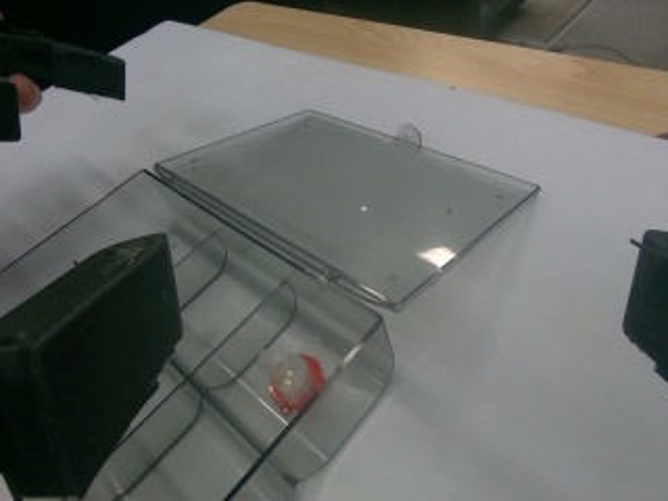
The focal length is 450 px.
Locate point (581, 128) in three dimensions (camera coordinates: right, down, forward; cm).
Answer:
(14.9, -7.4, 26.2)

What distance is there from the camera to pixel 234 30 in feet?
1.733

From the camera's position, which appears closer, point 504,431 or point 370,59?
point 504,431

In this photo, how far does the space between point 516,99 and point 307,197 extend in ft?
0.585

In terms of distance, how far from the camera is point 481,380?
184 millimetres

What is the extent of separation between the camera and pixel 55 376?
0.193 ft

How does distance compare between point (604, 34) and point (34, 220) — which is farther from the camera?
point (604, 34)

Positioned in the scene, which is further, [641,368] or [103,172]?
[103,172]

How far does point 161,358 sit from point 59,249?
204mm

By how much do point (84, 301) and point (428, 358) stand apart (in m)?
0.157

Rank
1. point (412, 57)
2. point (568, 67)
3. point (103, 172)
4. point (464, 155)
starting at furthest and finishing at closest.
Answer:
1. point (412, 57)
2. point (103, 172)
3. point (568, 67)
4. point (464, 155)

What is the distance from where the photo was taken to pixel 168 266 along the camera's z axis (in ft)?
0.279

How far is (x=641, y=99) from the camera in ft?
0.965

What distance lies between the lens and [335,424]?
17.2cm

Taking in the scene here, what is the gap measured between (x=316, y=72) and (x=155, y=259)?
341 millimetres

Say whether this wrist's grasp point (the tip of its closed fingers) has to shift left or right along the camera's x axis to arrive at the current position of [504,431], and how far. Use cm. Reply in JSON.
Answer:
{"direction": "right", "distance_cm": 4.8}

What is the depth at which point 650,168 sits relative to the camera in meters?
0.230

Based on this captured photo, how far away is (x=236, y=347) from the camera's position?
22.3 cm

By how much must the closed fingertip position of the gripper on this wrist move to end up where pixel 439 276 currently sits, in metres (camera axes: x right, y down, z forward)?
(0.034, 0.004, 0.105)

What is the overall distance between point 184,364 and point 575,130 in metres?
0.255

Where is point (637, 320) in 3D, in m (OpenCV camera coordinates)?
(0.056, 0.013, 0.079)

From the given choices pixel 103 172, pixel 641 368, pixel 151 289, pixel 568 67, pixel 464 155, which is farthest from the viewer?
pixel 103 172

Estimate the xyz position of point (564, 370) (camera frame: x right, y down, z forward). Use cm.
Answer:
(9.4, 4.9, 17.7)

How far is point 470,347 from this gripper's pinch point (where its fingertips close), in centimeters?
9.9

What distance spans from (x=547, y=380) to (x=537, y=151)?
5.65 inches

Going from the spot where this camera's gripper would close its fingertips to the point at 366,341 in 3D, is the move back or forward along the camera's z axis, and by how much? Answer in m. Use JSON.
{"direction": "forward", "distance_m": 0.048}

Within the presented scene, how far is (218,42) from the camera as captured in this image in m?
0.477
